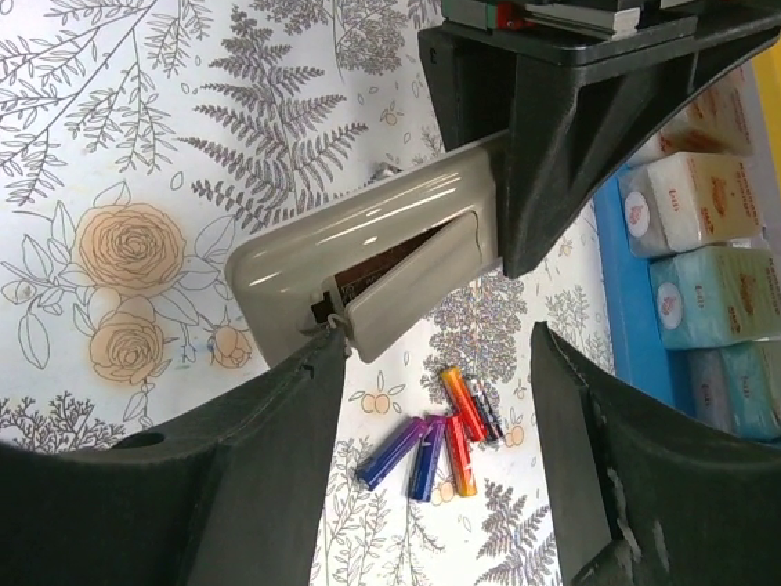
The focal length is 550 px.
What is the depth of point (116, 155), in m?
0.23
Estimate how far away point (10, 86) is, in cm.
20.9
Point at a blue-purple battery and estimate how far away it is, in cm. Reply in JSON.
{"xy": [431, 444], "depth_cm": 27.9}
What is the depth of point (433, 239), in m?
0.17
